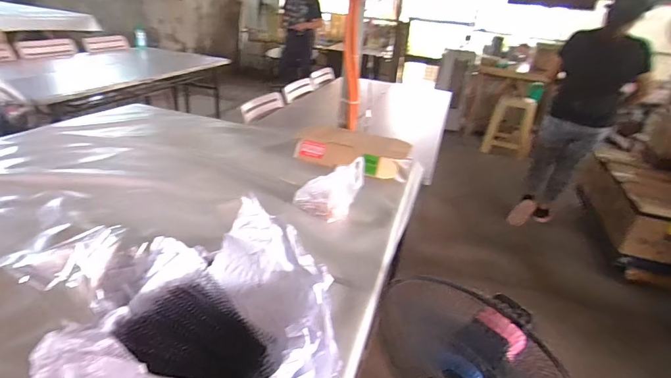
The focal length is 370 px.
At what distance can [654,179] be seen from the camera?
172.9 cm

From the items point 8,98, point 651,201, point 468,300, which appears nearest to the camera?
point 468,300

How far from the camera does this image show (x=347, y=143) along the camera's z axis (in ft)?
3.918

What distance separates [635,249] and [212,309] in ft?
7.525

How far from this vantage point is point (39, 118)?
1.842m

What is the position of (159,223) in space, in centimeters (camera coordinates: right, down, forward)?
(-37.8, 7.4, 80.6)

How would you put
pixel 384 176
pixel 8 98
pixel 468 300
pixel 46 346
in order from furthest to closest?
pixel 8 98
pixel 384 176
pixel 468 300
pixel 46 346

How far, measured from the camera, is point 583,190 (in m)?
2.268

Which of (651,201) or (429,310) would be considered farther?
(651,201)

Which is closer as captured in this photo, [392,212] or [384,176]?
[392,212]

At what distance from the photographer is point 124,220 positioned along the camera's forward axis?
2.608 feet

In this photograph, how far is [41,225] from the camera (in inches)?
30.21

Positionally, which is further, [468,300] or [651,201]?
[651,201]

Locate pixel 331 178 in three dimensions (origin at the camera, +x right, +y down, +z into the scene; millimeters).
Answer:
(-8, -25, 846)

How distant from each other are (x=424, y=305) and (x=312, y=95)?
1787mm

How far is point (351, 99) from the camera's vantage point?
1.288 meters

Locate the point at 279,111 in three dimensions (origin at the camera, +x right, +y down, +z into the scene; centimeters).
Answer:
(-29.5, -40.6, 196.8)

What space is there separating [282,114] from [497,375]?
1.612 m

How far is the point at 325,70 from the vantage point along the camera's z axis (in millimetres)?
2528

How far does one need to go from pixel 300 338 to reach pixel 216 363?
10.7 centimetres

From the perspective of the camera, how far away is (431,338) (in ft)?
2.408

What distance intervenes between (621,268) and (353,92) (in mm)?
1588

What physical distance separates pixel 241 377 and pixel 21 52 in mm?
2666
